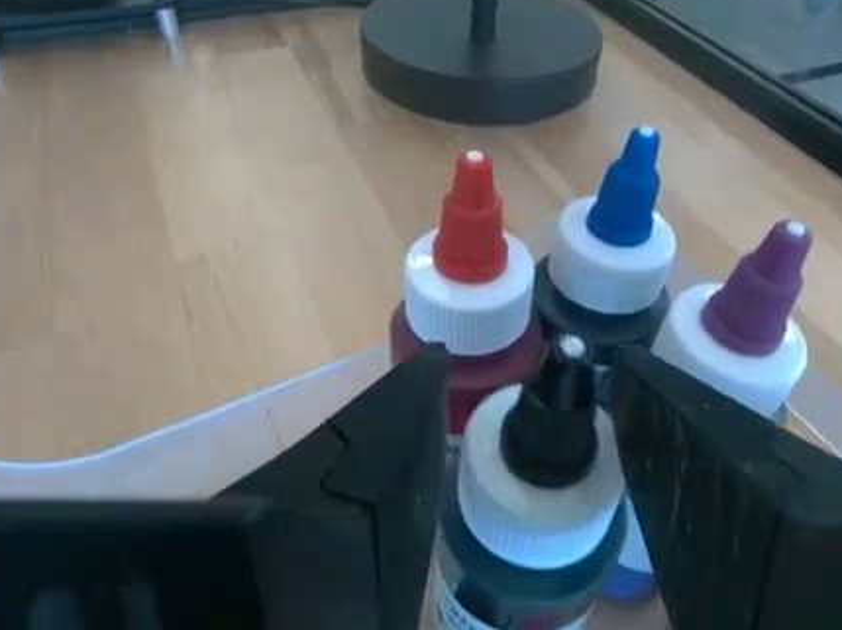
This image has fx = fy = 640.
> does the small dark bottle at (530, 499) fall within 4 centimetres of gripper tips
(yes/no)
Yes.
